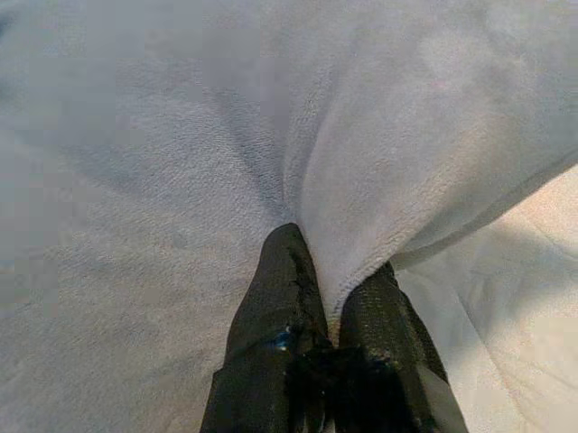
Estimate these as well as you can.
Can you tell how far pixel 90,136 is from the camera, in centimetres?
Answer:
11.9 centimetres
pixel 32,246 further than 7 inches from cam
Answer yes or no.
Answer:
no
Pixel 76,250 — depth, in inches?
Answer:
3.9 inches
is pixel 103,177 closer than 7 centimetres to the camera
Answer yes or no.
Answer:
no
